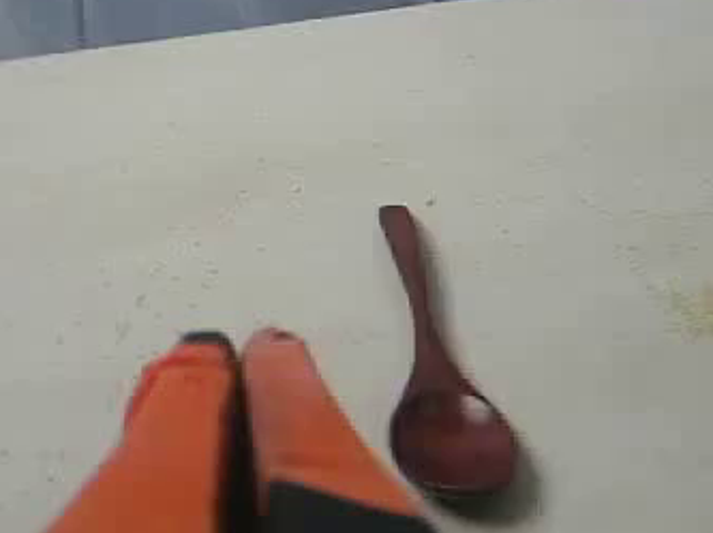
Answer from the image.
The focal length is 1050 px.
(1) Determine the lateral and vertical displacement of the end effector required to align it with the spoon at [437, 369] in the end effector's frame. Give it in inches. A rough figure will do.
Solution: right by 3 inches, down by 6 inches
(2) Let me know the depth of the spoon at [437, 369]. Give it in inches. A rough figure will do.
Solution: 15 inches
